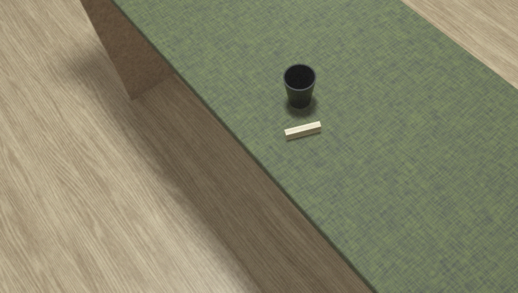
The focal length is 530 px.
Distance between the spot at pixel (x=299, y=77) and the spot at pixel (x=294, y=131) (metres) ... 0.119
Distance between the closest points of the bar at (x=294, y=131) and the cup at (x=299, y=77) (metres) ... 0.048
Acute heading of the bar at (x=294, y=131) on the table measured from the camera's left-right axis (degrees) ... 14
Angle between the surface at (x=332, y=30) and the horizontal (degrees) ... 0
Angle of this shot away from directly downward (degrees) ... 29
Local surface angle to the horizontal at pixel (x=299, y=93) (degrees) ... 84
